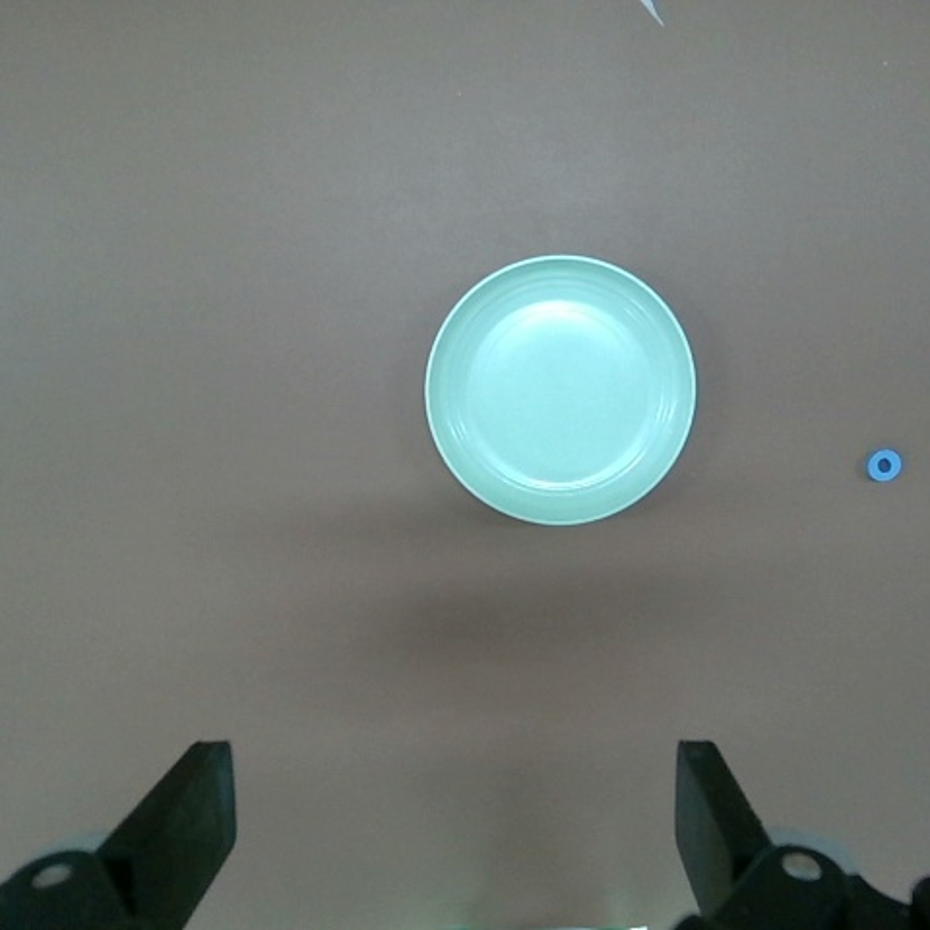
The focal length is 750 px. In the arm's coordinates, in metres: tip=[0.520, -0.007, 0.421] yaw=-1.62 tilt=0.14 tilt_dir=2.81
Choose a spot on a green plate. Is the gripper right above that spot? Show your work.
Green plate: pixel (560, 378)
Spot straight below the gripper: (511, 434)
Gap right in the picture ~ 0.038 m
Gap up in the picture ~ 0.041 m
Picture right, in the arm's axes = (cos(yaw), sin(yaw)) = (cos(-1.62), sin(-1.62)) = (-0.049, -0.999)
Picture up, in the arm's axes = (-sin(yaw), cos(yaw)) = (0.999, -0.049)
Move = gap right * picture right + gap up * picture up = 0.038 * (-0.049, -0.999) + 0.041 * (0.999, -0.049) = (0.039, -0.040) m
Goal = tip + move = (0.520, -0.007) + (0.039, -0.040) = (0.559, -0.047) m
Length of the move = sqrt(0.039**2 + (-0.040)**2) = 0.056 m
Lined up (within 0.02 m)? 0.056 >= 0.02, so no
